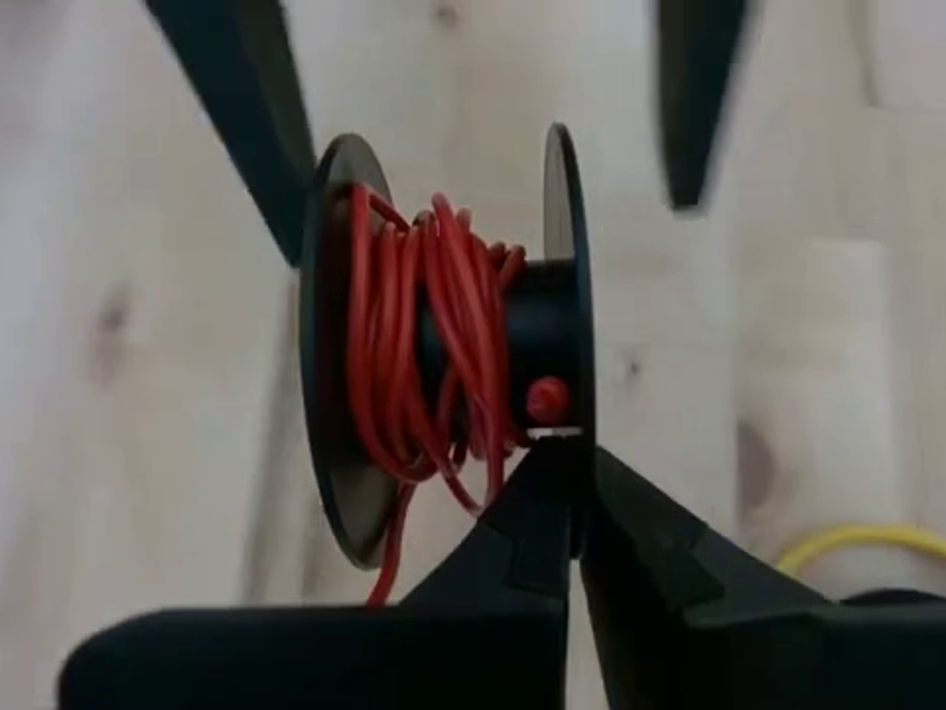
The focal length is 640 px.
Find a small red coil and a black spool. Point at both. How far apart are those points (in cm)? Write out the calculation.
Small red coil: at (426, 253), depth: about 9.7 cm
Black spool: at (550, 292), depth: about 9.7 cm
Gap in the image plane: about 2.0 cm
Depth gap = 9.7 - 9.7 = 0.0 cm
Distance = sqrt(gap in the image plane^2 + depth gap^2) = sqrt(2.0^2 + 0.0^2) = 2.0 cm
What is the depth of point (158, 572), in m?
0.168
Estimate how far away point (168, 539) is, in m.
0.171
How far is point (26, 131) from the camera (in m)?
0.201
